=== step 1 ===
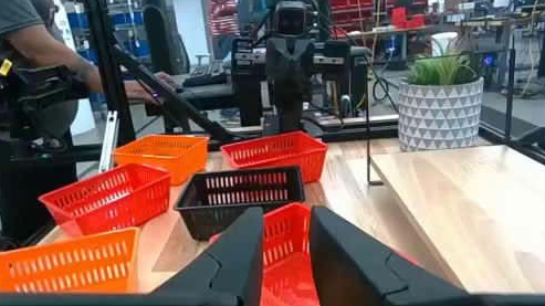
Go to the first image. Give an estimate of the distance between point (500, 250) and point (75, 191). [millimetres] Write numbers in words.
five hundred forty-nine millimetres
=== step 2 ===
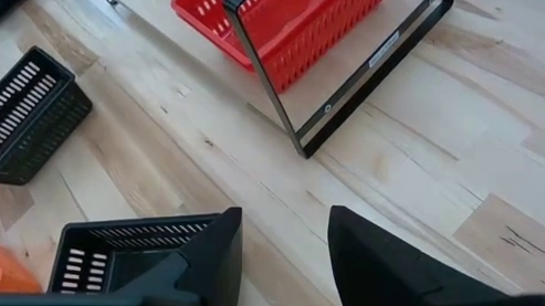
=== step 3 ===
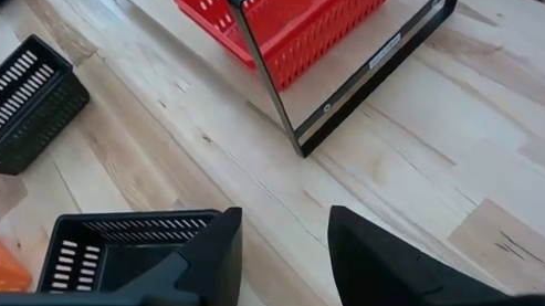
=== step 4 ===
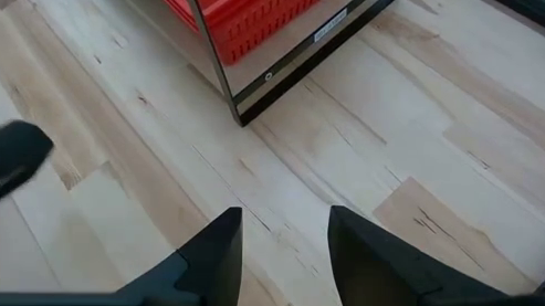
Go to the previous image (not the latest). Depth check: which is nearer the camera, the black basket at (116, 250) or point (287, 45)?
point (287, 45)
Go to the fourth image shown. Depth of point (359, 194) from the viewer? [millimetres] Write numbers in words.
two hundred eighty-six millimetres
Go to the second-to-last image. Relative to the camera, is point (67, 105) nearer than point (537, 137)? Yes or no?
no
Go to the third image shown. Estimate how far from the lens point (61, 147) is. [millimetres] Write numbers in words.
four hundred nineteen millimetres
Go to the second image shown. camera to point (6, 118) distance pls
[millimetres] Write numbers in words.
four hundred nineteen millimetres
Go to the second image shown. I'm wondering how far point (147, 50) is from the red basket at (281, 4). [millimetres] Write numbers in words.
one hundred ninety-two millimetres
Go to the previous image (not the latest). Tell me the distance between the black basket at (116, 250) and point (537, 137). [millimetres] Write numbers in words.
three hundred seventy-one millimetres
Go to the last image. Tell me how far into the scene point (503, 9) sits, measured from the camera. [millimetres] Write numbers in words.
three hundred forty-one millimetres
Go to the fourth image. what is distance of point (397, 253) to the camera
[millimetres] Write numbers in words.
seventy-four millimetres
